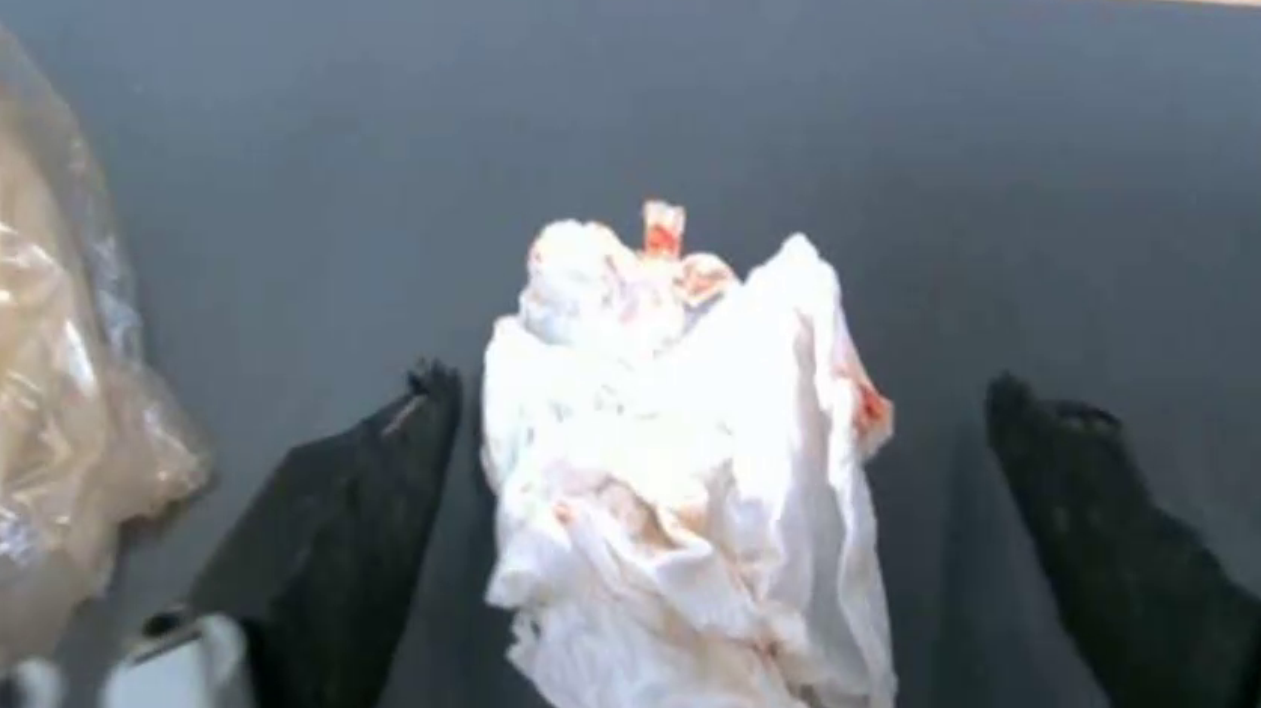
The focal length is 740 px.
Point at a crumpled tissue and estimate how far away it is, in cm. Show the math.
Location: (695, 534)
Edge pixels: (495, 547), (875, 543)
Size in the image = √((875 - 495)² + (547 - 543)²) = 380 px
True size ≈ 4.9 cm
Depth = focal length × true size / size in the image = 740 × 4.9 / 380 = 9.5 cm
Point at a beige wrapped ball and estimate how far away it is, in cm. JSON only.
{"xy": [41, 380], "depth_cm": 8.0}
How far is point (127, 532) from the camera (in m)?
0.104
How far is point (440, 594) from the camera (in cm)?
10.7
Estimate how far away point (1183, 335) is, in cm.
14.1
